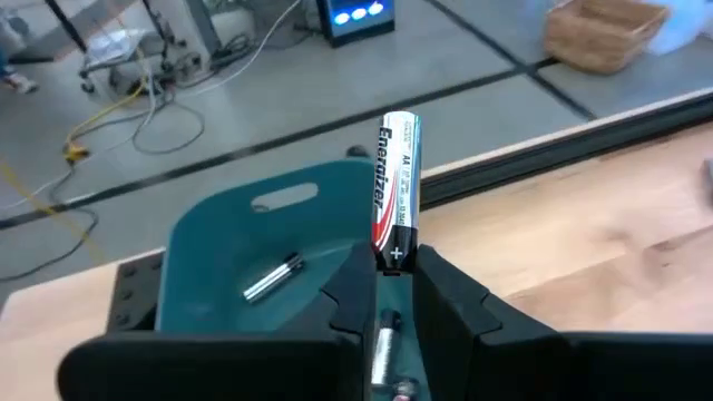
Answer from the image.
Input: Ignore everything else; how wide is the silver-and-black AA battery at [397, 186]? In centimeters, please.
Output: 1.3 centimeters
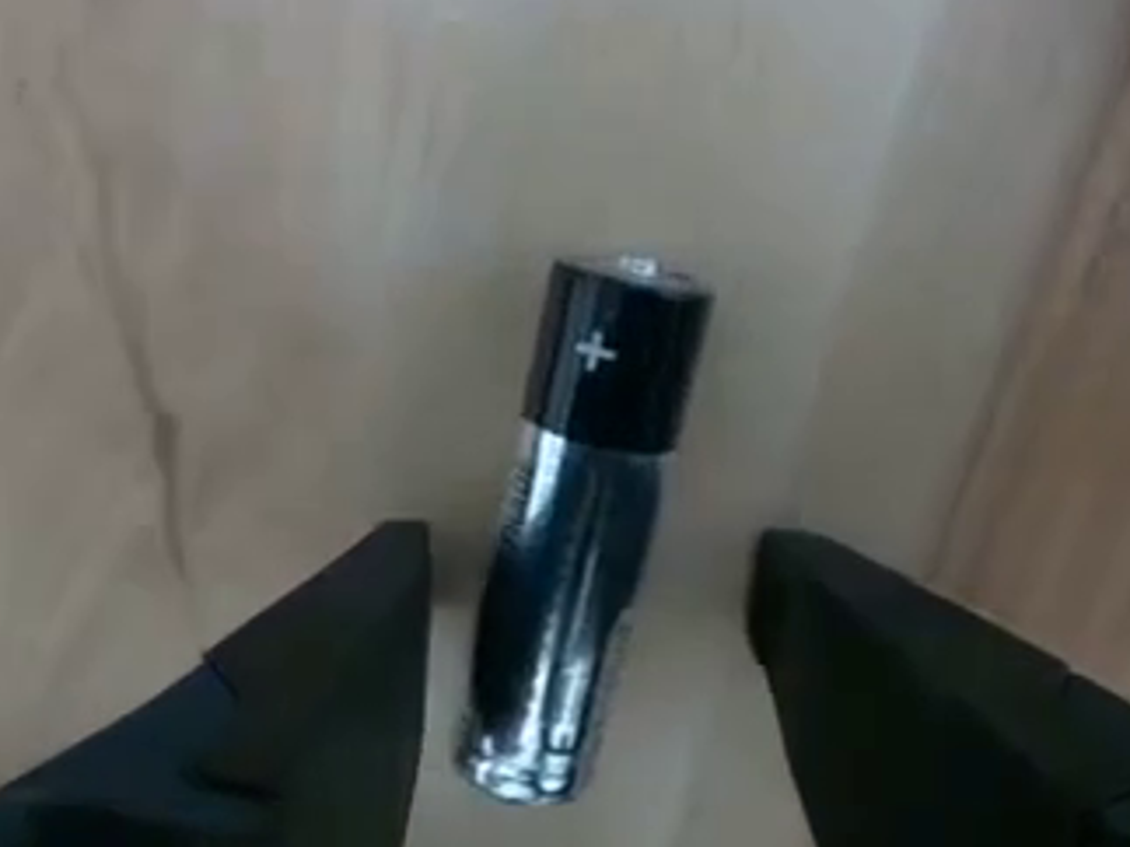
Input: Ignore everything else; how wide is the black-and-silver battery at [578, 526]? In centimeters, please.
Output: 1.3 centimeters
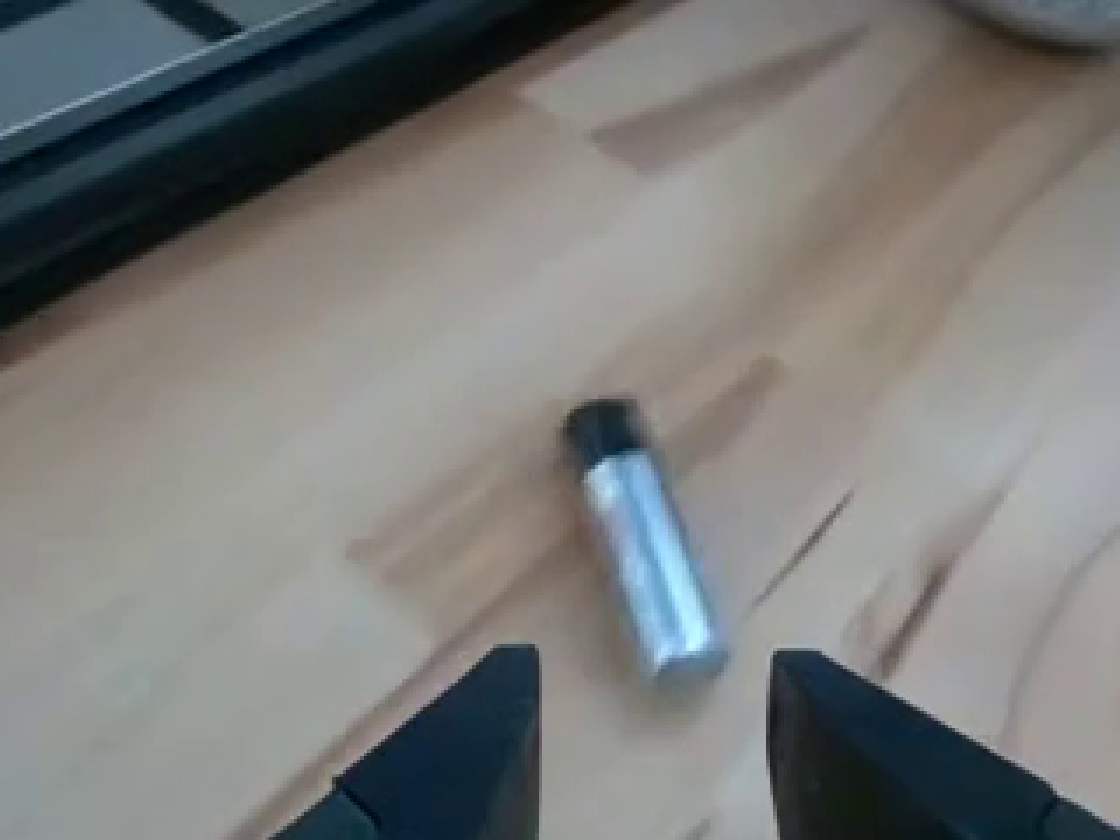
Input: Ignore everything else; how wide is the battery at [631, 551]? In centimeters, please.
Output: 1.3 centimeters
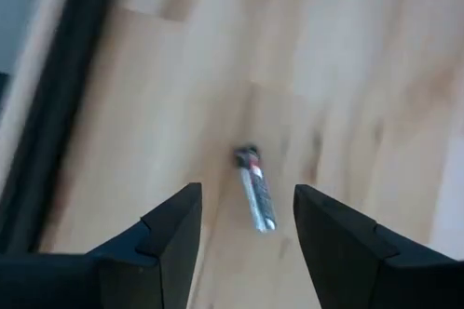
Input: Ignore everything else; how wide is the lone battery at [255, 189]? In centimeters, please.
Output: 1.4 centimeters
